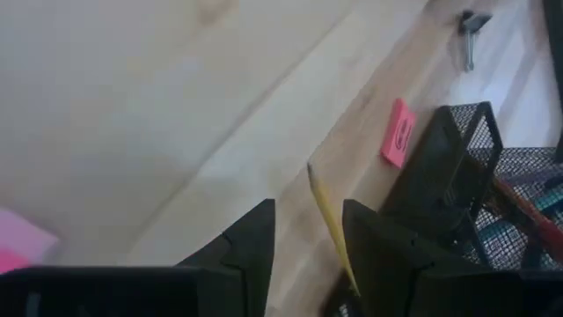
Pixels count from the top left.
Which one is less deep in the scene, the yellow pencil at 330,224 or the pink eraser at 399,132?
The yellow pencil is nearer the lens.
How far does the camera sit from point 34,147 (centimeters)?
Somewhere near 9.6 centimeters.
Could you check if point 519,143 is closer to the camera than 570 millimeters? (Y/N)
Y
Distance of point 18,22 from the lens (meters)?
That's 0.092 meters.
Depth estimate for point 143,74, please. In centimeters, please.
Its depth is about 11.5 centimeters.
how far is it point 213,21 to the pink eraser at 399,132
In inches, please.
Close to 5.9 inches.
